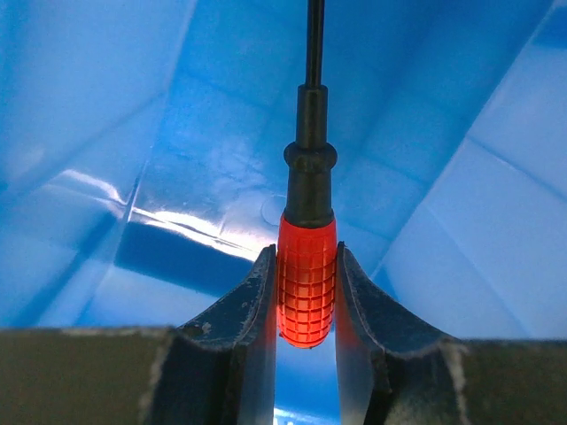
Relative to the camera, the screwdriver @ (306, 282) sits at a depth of 5.0 in.
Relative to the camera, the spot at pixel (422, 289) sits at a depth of 6.5 in.
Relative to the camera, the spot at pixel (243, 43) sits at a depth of 6.0 in.
